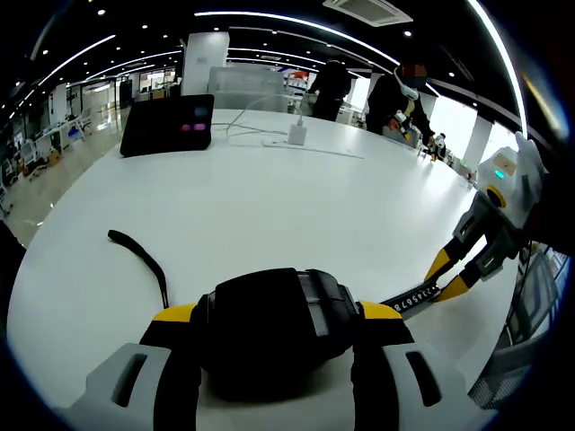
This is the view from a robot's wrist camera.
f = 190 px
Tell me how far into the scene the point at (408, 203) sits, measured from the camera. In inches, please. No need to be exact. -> 14
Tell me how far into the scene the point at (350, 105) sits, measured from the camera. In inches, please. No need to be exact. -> 193
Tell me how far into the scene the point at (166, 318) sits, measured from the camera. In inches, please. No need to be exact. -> 3
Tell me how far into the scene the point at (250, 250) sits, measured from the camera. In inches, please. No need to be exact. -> 8
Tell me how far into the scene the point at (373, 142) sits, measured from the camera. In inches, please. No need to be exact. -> 32
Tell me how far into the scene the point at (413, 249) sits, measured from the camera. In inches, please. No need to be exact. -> 9
